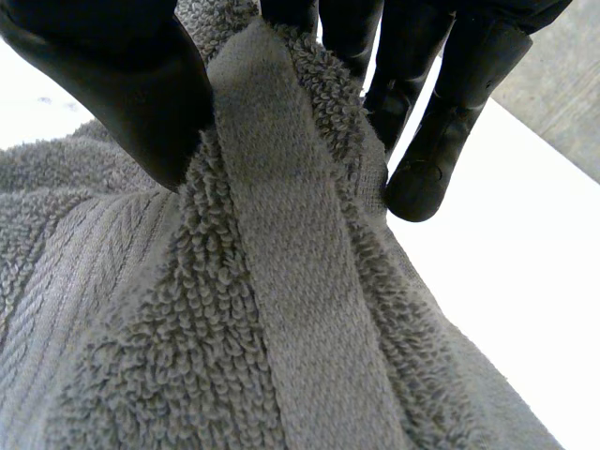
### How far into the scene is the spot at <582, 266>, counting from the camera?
about 43.0 centimetres

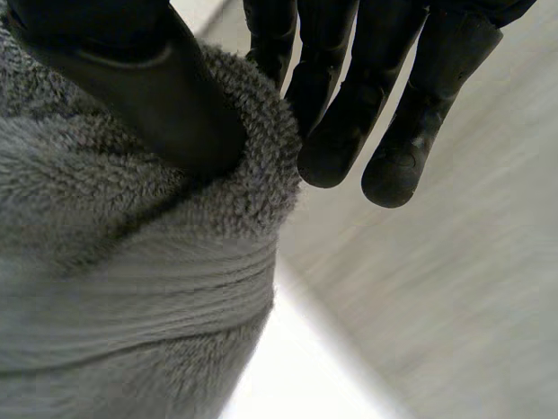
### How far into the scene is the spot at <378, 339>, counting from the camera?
about 56.0 centimetres

